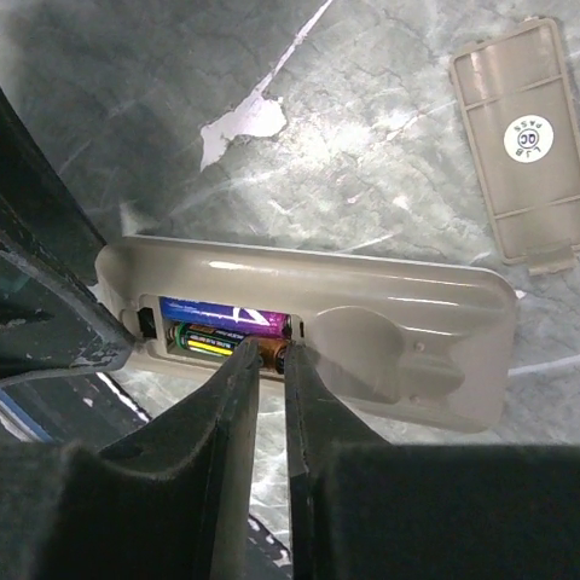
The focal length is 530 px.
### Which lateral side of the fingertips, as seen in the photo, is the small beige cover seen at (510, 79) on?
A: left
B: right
B

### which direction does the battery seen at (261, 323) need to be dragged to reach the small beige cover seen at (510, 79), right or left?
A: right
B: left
A

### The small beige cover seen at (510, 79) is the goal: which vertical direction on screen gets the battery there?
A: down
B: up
B

